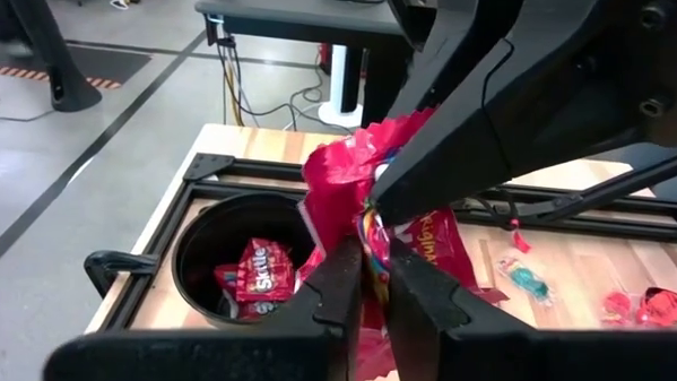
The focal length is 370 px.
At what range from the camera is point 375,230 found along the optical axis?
3.82 inches

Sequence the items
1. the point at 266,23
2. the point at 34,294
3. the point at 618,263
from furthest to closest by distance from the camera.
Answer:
the point at 34,294 → the point at 266,23 → the point at 618,263

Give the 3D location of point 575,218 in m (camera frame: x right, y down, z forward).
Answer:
(0.341, 0.041, 0.525)

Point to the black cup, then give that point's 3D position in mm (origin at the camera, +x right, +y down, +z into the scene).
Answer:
(241, 261), at (-104, 76, 389)

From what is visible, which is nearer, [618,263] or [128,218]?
[618,263]

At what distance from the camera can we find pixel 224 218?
0.375 meters

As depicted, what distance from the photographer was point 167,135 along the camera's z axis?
78.08 inches

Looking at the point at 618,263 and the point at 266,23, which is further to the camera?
the point at 266,23

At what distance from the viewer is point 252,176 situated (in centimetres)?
55.7

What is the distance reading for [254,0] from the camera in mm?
722

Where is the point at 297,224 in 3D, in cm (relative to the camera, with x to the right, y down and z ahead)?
(-4.4, 3.7, 39.6)

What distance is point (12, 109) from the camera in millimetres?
2057

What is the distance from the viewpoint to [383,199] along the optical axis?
0.096 m

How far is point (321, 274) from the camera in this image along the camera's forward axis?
0.261 feet

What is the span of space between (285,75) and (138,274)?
2331 millimetres

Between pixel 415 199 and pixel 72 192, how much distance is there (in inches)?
77.54

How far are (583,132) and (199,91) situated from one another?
2.509 meters

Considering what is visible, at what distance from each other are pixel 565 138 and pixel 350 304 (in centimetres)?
7.4
